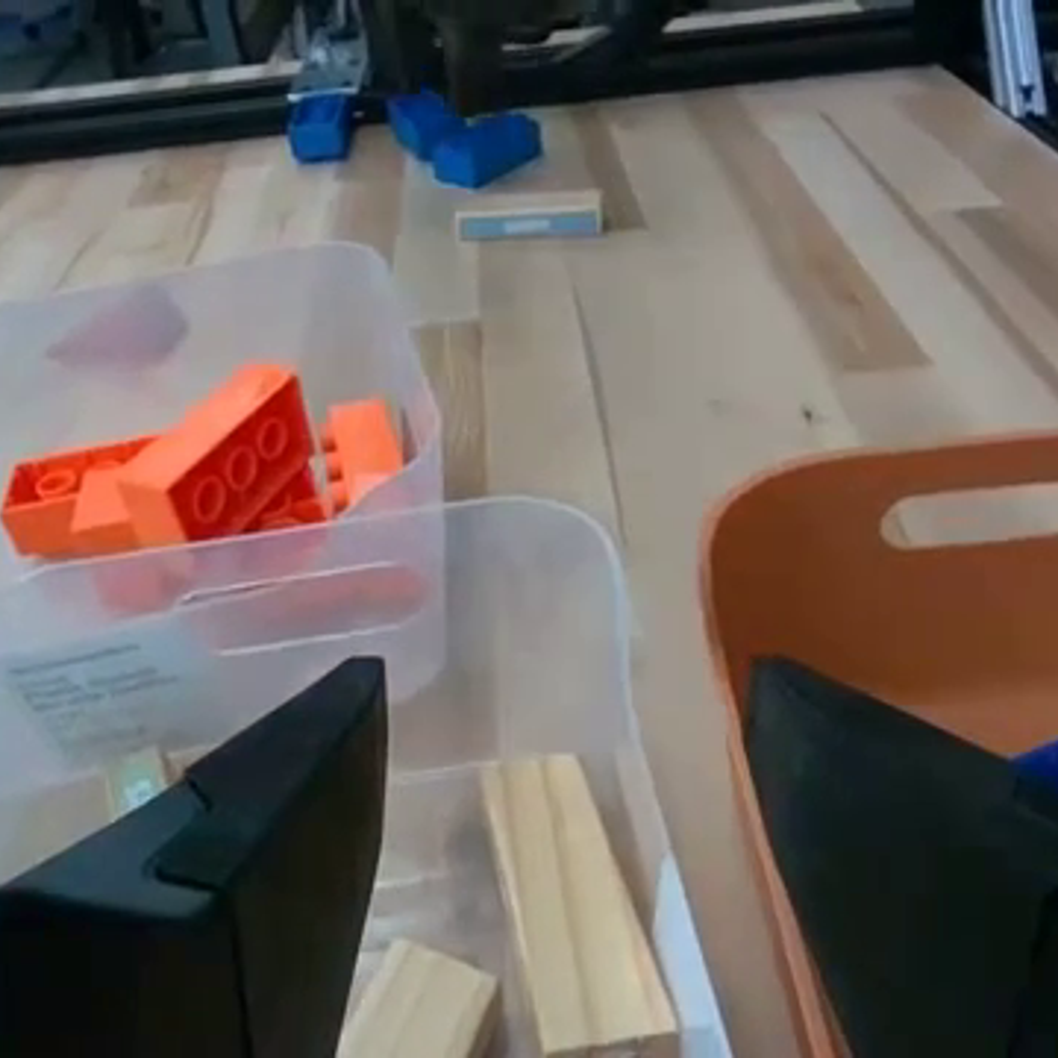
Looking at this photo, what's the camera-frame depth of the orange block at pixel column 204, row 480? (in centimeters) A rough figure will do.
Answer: 27 centimeters.
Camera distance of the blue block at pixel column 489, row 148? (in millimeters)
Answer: 555 millimeters.
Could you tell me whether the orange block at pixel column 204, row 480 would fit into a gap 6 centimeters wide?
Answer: Yes.
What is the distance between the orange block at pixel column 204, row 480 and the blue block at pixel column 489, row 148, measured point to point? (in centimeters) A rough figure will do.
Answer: 37 centimeters.
